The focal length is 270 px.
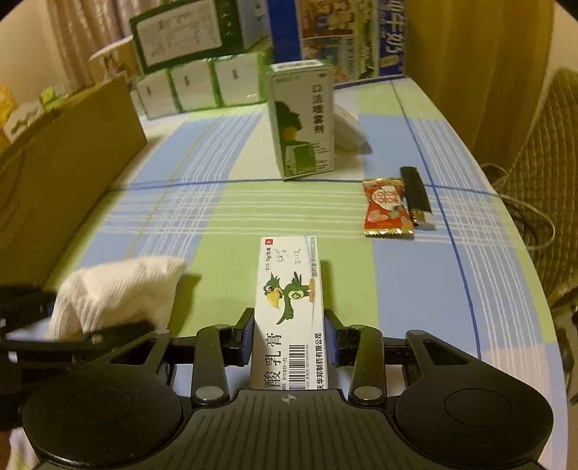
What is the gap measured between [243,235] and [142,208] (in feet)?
0.457

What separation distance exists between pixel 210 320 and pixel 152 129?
0.404 meters

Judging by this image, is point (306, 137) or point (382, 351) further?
point (306, 137)

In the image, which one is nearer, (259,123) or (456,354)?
(456,354)

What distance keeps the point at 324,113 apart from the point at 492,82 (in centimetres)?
65.8

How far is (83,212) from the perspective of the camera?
0.900ft

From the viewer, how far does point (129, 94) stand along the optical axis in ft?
1.008

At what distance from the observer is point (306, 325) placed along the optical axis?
13.0 cm

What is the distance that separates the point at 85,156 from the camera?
259mm

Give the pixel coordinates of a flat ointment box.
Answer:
[289,311]

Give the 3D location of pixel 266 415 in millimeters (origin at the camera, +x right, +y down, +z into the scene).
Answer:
(-5, 35, 50)

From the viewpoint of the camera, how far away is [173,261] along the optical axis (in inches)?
7.18

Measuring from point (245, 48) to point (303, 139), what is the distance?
261 mm

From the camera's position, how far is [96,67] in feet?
1.207

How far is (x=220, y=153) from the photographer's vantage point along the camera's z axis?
12.76 inches

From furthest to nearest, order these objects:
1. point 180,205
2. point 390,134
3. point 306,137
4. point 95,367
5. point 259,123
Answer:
point 259,123
point 390,134
point 180,205
point 306,137
point 95,367

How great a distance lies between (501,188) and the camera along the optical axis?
2.058ft

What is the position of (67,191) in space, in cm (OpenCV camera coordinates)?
(-26.6, -7.2, 24.1)
